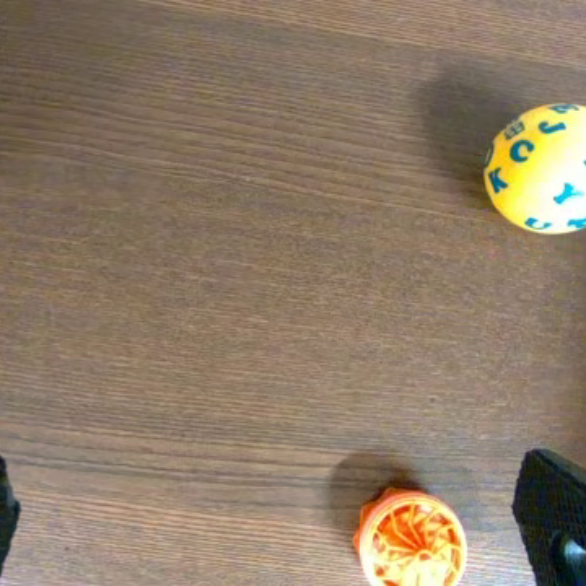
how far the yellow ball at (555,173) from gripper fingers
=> 0.222 meters
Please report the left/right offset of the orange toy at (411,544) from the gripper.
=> right 0.066 meters
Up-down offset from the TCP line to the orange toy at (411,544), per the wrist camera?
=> down 0.142 meters
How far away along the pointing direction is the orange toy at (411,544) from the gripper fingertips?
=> 0.100 meters
